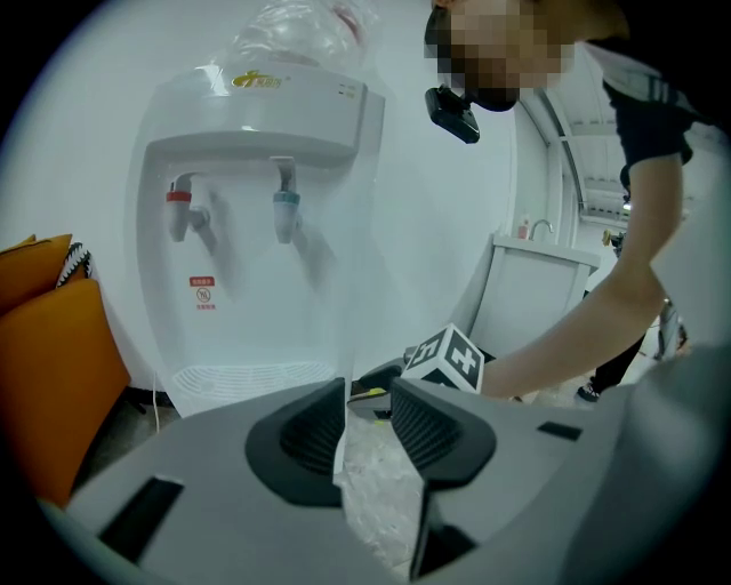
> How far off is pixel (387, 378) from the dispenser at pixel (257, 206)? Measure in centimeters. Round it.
Roughly 31 centimeters.
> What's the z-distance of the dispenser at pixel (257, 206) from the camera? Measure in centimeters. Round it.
Roughly 16 centimeters.
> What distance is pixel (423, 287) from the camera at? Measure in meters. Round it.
Roughly 0.65 meters.
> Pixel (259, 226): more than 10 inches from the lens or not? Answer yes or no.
No.
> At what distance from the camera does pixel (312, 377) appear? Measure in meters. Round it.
Roughly 0.22 meters.
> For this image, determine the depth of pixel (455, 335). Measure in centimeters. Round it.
Roughly 19 centimeters.
